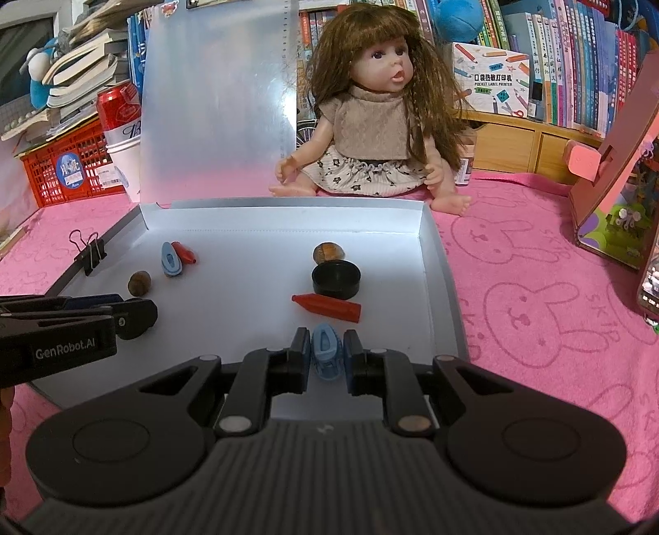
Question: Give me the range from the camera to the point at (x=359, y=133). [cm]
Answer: 32.3

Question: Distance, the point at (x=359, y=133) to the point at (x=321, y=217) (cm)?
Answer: 12.5

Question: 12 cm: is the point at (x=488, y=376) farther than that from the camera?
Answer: nope

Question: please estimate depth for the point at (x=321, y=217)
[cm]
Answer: 27.2

